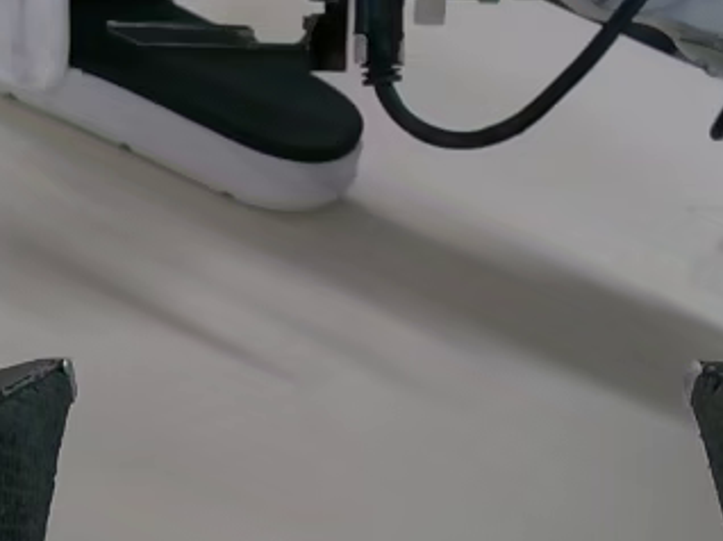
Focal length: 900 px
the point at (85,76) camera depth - 33.9 cm
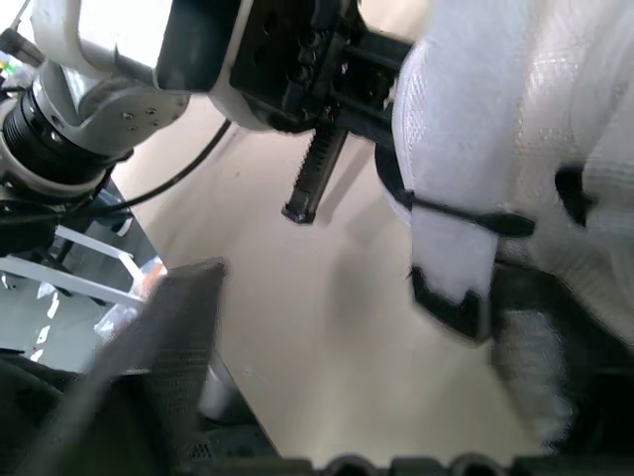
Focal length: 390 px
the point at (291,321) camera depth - 17.7 cm
